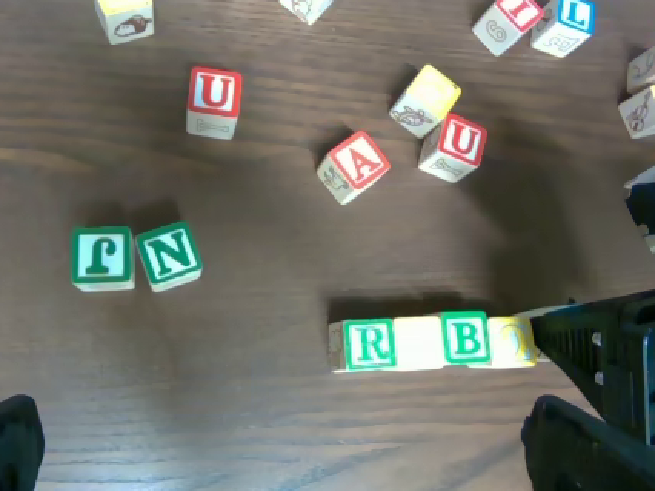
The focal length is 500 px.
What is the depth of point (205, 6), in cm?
34.0
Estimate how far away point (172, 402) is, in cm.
28.1
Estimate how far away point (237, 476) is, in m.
0.279
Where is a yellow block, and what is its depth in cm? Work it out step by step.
Pixel: (437, 93)
Endpoints: (417, 78), (452, 105)
Size in pixels = sqrt((452 - 417)**2 + (105 - 78)**2) = 44 px
True size ~ 2.9 cm
Distance from the camera = focal length * true size / size in pixels = 500 * 2.9 / 44 = 33.0 cm
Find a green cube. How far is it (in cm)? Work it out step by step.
Pixel: (102, 254)
Endpoints: (72, 260), (134, 258)
Size in pixels = sqrt((134 - 72)**2 + (260 - 258)**2) = 62 px
True size ~ 3.1 cm
Distance from the camera = focal length * true size / size in pixels = 500 * 3.1 / 62 = 25.0 cm
